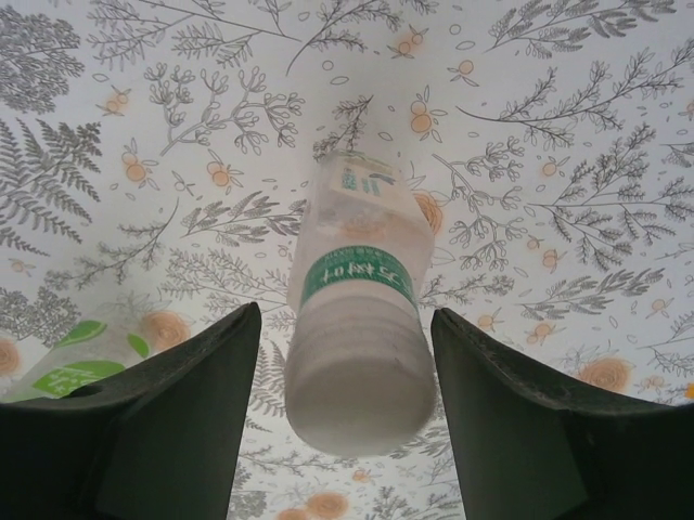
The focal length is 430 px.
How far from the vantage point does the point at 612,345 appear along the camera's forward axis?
1.132 feet

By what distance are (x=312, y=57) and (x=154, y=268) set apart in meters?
0.188

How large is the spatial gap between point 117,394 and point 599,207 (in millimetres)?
320

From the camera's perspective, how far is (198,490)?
9.1cm

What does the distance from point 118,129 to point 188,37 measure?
76 mm

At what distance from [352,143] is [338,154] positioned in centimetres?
1.2

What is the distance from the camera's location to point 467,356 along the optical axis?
10.4cm

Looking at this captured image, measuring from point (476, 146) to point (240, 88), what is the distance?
15.8 cm

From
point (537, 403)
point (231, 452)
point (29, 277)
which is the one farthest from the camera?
point (29, 277)

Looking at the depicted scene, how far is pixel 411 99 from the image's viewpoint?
0.890 feet

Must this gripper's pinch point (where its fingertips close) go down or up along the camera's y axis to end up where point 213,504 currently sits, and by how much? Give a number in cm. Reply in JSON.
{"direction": "down", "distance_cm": 3.9}

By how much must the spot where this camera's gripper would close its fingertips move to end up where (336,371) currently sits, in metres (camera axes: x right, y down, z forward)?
(-0.002, 0.012, -0.033)

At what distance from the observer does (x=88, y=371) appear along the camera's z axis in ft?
0.866

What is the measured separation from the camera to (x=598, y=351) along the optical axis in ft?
1.140

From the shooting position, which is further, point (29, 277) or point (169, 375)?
point (29, 277)

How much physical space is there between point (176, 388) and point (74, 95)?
0.271 m

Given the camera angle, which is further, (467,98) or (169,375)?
(467,98)

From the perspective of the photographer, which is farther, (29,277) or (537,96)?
(29,277)

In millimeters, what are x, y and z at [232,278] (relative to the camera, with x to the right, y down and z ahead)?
(-88, 16, 321)

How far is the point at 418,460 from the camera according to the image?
1.297 feet

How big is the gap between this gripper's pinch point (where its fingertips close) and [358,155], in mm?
161

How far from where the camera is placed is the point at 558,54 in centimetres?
26.1

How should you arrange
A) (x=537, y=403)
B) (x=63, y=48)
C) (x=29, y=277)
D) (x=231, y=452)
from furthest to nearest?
(x=29, y=277)
(x=63, y=48)
(x=231, y=452)
(x=537, y=403)

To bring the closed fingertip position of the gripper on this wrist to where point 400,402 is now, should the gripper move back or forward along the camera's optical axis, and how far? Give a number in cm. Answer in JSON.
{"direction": "back", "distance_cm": 3.0}

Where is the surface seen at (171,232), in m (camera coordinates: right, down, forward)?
(-0.128, -0.019, 0.307)

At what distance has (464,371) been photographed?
108 millimetres

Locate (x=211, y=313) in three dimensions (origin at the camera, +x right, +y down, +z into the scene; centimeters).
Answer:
(-10.7, 4.3, 33.3)
